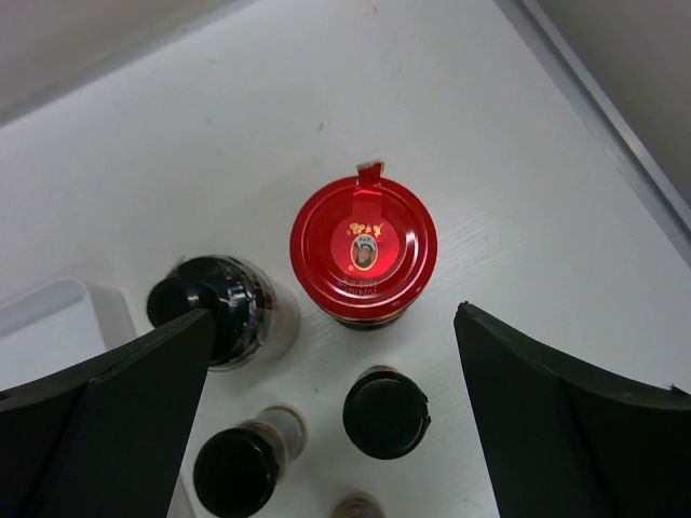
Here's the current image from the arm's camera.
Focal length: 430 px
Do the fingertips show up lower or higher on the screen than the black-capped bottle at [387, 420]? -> higher
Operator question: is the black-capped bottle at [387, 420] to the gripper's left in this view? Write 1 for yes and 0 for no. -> 0
